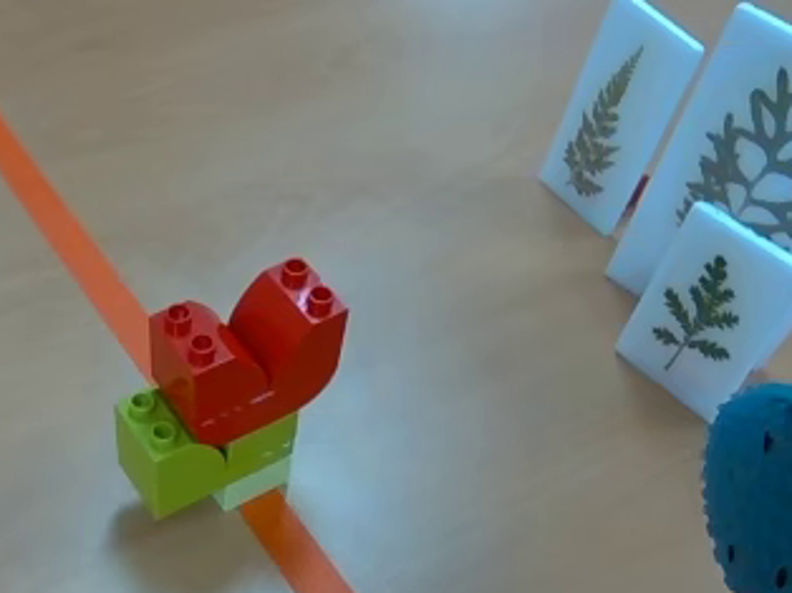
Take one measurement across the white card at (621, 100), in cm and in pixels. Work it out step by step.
Actual size ≈ 10.9 cm
Opposite edges: (570, 203), (664, 16)
Size in pixels = sqrt((664 - 570)^2 + (203 - 16)^2) = 209 px
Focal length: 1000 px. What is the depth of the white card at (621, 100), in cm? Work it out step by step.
Depth = focal length * actual size / size in pixels = 1000 * 10.9 / 209 = 52.2 cm
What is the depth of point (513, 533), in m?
0.408
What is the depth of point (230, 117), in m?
0.575
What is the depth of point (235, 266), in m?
0.497
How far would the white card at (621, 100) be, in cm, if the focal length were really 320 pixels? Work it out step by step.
Depth = focal length * actual size / size in pixels = 320 * 10.9 / 209 = 16.7 cm
